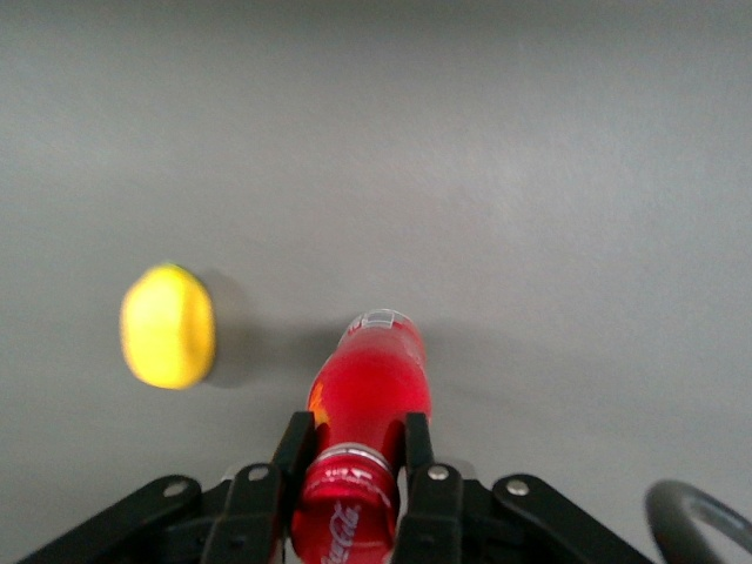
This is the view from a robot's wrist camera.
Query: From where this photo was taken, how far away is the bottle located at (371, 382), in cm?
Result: approximately 15.9 cm
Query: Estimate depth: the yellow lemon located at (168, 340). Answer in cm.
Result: approximately 29.4 cm
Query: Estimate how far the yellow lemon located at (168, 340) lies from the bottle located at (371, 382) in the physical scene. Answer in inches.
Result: approximately 7.5 in
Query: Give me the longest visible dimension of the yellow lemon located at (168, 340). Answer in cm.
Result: approximately 8.4 cm
